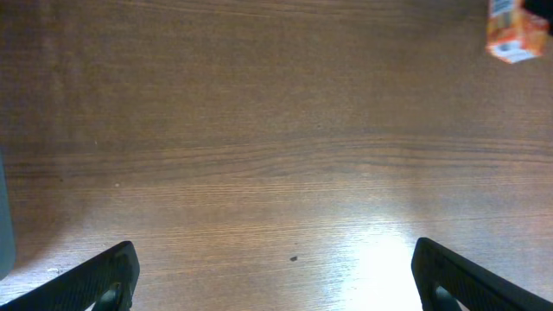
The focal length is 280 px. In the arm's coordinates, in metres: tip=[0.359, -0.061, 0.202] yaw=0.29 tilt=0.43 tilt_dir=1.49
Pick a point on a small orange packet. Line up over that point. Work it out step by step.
Small orange packet: at (517, 28)
Spot straight below the gripper: (244, 175)
Error right in the picture ≈ 0.245 m
Error up in the picture ≈ 0.144 m
Picture right, in the arm's axes = (cos(yaw), sin(yaw)) = (cos(0.29), sin(0.29)) = (0.958, 0.286)
Picture up, in the arm's axes = (-sin(yaw), cos(yaw)) = (-0.286, 0.958)
Move = error right * picture right + error up * picture up = 0.245 * (0.958, 0.286) + 0.144 * (-0.286, 0.958) = (0.194, 0.208) m
New position = tip + move = (0.359, -0.061) + (0.194, 0.208) = (0.553, 0.147) m
Length of the move = sqrt(0.194^2 + 0.208^2) = 0.284 m
Lined up before moving (within 0.02 m)? 0.284 >= 0.02, so no
